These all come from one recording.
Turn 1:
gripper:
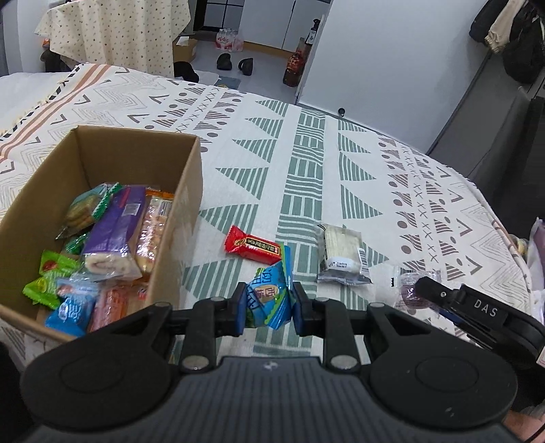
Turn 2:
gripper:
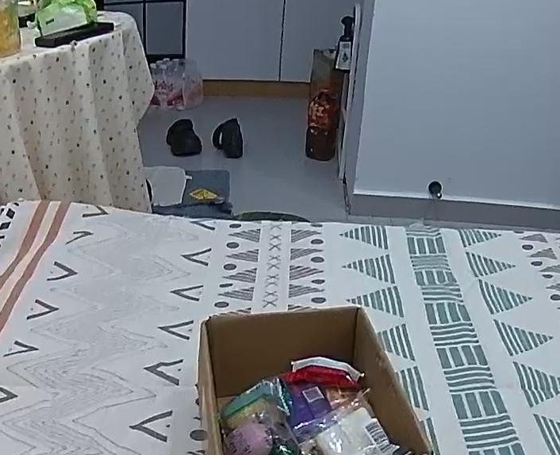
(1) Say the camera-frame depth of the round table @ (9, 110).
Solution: about 93.7 cm
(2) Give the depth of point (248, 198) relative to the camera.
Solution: about 204.1 cm
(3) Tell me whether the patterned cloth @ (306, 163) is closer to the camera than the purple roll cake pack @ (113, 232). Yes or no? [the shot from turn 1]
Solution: no
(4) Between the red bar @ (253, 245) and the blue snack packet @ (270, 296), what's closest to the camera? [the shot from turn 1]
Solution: the blue snack packet
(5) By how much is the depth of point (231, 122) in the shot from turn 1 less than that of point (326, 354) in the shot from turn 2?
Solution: 13.7 cm
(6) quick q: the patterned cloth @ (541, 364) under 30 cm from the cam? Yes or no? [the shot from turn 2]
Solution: no
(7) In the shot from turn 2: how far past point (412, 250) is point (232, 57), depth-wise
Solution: about 209.9 cm
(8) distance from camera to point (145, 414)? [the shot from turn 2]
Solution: about 56.6 cm
